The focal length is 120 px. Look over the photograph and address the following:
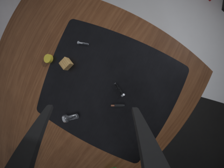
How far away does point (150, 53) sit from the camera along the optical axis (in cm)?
31.8

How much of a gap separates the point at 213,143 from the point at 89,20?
733mm

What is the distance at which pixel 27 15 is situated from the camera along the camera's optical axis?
1.190 ft

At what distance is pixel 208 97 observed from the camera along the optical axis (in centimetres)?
111.3

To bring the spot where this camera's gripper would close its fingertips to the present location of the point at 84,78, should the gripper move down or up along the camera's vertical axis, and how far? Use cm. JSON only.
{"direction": "up", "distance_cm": 3.7}

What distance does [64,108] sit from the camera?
357 millimetres

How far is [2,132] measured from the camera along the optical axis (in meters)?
0.422

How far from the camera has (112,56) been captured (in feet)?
1.086

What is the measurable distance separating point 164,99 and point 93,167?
1.115 feet

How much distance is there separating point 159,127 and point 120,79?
0.616 ft

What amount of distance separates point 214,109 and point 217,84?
0.960 m

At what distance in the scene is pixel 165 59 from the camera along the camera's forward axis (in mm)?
313

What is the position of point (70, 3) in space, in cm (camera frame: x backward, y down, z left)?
(-33.7, -28.9, 14.2)

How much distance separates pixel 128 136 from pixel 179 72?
0.792 feet

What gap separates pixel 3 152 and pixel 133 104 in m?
0.839

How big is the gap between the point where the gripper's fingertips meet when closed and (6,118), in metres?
0.604

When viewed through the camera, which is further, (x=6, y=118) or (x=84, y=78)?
(x=6, y=118)

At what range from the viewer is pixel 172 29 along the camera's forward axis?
1.131 metres

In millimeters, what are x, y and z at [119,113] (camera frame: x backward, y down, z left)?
(-337, 84, -23)

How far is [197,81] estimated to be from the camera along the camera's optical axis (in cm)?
30.3

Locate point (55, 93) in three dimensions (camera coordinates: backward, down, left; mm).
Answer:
(-359, 31, 184)
